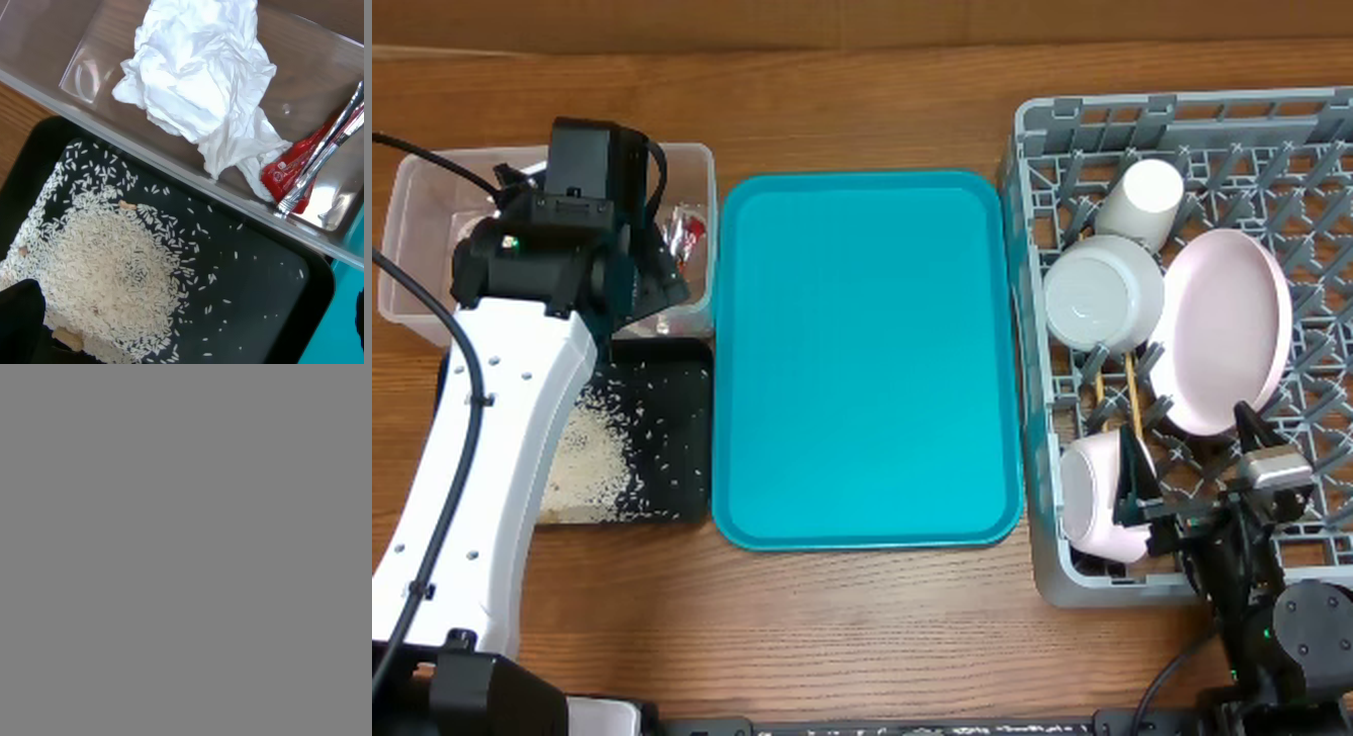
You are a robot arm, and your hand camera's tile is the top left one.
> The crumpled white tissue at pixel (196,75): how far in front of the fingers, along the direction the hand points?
roughly 208 mm
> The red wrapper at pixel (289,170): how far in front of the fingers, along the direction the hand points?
roughly 168 mm
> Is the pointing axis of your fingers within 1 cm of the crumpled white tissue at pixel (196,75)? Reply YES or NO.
NO
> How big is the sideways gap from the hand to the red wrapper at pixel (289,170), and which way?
right 70 mm
